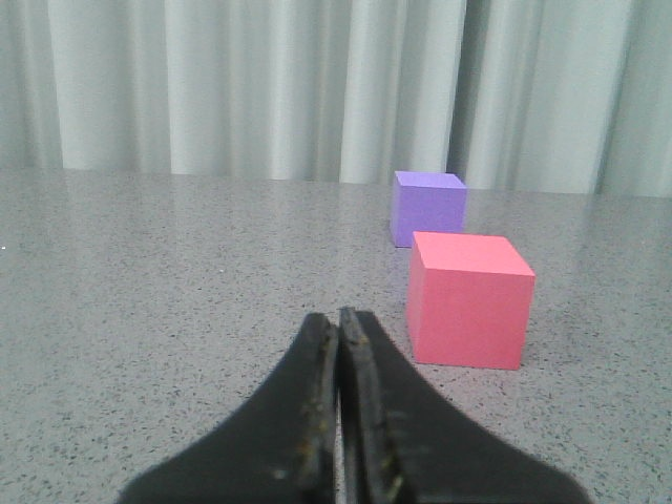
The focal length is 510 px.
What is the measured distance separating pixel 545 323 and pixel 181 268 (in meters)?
0.27

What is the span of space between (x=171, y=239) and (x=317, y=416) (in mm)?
418

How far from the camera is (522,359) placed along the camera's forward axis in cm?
30.9

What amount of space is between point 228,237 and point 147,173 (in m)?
0.28

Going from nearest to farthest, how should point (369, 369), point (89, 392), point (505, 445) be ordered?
point (505, 445) < point (369, 369) < point (89, 392)

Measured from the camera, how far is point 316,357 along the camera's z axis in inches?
3.71

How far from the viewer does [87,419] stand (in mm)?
242

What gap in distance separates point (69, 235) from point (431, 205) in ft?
1.07

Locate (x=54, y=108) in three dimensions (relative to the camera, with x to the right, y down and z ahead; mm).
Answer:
(-379, -161, 695)

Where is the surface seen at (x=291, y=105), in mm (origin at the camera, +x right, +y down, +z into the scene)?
(-60, -163, 682)

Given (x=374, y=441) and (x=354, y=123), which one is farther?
(x=354, y=123)

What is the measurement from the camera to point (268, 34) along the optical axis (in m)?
0.66

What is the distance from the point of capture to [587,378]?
29.5 centimetres

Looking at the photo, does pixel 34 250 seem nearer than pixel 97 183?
Yes

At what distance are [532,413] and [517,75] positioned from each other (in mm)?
548

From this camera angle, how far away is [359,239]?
493 mm

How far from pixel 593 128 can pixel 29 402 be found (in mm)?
704

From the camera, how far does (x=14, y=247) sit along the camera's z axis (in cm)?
43.2

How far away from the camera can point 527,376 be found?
29.3 cm

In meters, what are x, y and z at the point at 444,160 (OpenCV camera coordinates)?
(0.150, -0.095, 0.715)

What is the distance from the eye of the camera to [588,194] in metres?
0.71

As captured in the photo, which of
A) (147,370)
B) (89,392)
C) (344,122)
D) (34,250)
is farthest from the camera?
(344,122)

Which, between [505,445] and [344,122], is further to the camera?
[344,122]
